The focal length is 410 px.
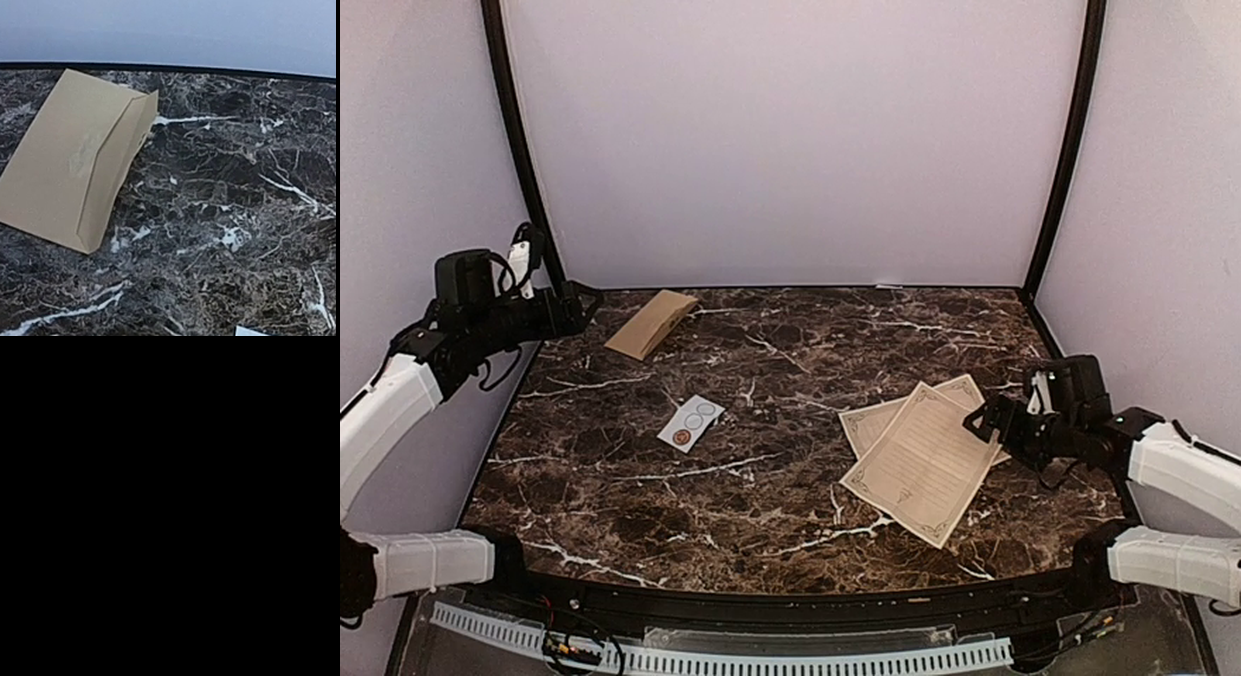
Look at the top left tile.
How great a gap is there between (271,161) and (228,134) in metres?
0.061

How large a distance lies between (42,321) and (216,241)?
0.602 feet

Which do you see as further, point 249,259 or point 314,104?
point 314,104

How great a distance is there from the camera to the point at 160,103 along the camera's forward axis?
0.492 meters

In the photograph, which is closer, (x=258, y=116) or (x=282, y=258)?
(x=282, y=258)

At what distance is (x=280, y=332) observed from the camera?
0.355m

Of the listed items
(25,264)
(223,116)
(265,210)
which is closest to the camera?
(25,264)

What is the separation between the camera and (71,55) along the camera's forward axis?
20.08 inches

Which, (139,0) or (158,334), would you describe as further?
(139,0)

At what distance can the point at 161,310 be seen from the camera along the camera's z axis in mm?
345

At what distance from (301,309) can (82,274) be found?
8.41 inches

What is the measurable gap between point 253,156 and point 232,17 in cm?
19.2

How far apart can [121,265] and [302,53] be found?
1.418 feet

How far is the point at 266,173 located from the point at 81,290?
0.825 feet

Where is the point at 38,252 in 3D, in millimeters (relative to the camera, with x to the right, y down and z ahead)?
(-117, 76, 350)

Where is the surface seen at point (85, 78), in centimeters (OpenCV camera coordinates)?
(-10.2, -10.8, 48.3)

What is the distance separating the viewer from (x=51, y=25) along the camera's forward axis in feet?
1.533

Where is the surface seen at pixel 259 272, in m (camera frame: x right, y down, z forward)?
(0.090, 0.105, 0.388)

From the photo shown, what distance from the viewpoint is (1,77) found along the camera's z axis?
1.508 ft

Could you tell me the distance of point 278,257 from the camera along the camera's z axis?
0.403 metres

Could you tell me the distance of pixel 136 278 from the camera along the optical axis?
0.358 metres

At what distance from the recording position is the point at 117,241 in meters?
0.376

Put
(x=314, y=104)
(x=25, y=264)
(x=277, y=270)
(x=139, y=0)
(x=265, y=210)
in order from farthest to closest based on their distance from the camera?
(x=314, y=104) > (x=139, y=0) > (x=265, y=210) > (x=277, y=270) > (x=25, y=264)
